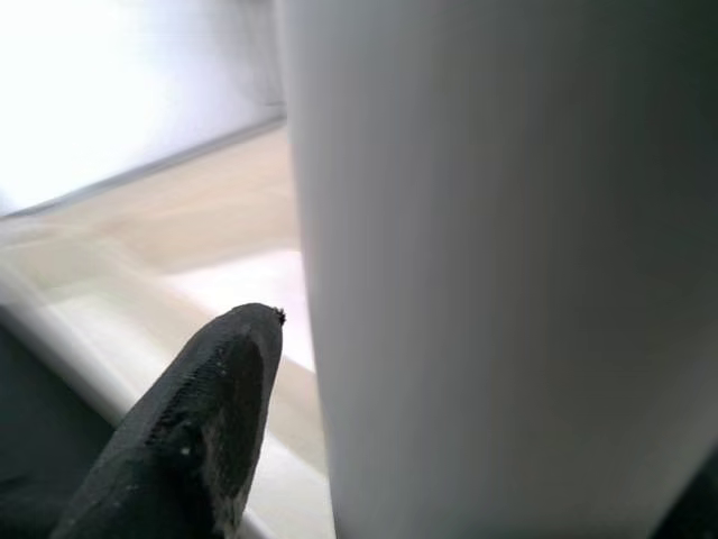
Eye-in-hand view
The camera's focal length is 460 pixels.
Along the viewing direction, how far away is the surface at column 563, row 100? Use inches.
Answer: 2.6 inches
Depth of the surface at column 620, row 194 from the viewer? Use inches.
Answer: 2.7 inches
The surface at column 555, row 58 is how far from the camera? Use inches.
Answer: 2.6 inches
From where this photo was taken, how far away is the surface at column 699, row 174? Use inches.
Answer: 2.7 inches
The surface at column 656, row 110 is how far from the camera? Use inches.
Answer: 2.6 inches
